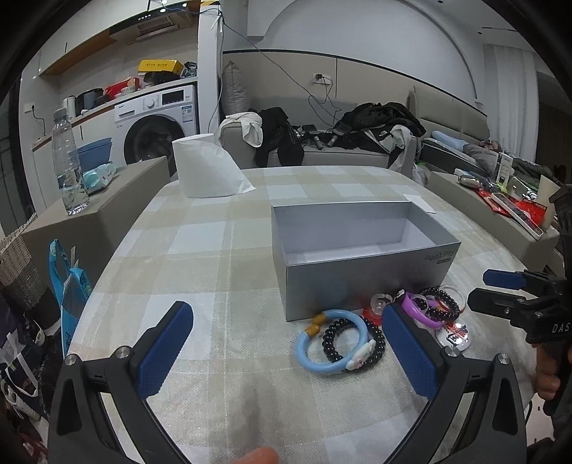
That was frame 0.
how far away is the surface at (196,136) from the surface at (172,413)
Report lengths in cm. 47.5
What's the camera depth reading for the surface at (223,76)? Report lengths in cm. 111.3
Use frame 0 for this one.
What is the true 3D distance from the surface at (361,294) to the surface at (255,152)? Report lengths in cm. 115.9
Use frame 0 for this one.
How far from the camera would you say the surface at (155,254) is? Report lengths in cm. 25.9
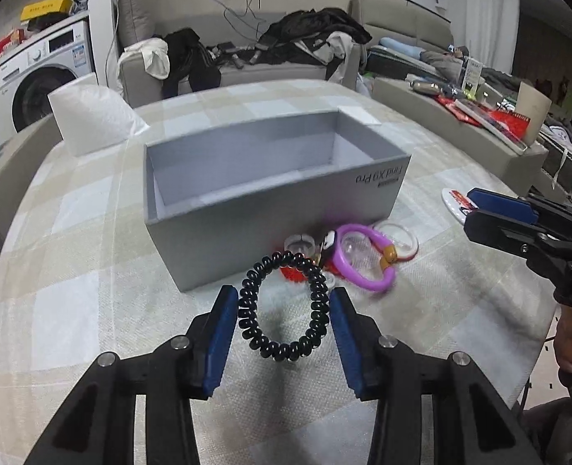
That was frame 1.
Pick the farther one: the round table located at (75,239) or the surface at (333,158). surface at (333,158)
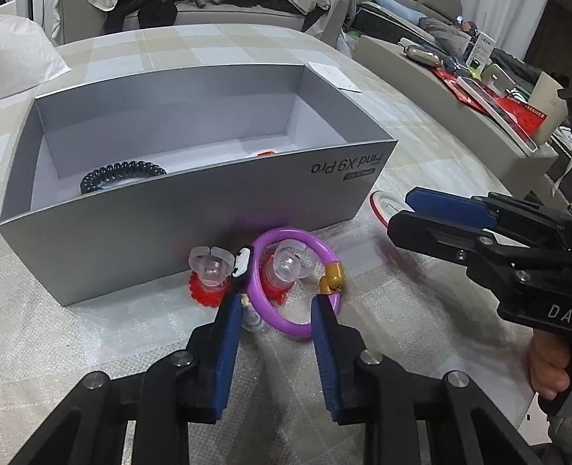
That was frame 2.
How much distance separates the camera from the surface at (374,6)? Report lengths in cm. 157.8
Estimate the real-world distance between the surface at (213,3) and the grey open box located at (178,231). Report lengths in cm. 133.8
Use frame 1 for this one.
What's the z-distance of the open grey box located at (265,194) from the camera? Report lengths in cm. 13.4
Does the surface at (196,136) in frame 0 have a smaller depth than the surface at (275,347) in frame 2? Nope
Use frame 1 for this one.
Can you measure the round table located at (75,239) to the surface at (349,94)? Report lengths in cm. 55.9
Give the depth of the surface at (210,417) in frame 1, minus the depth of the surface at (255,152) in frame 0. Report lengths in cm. -106.4
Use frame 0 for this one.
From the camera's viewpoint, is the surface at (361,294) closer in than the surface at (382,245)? Yep
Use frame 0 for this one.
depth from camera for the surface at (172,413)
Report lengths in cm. 10.5
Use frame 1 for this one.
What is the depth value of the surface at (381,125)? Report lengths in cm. 37.6
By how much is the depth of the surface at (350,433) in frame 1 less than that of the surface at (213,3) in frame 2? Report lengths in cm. 86.1
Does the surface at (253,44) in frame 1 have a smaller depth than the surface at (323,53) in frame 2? Nope
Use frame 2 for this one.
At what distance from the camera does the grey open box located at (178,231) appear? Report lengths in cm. 11.5
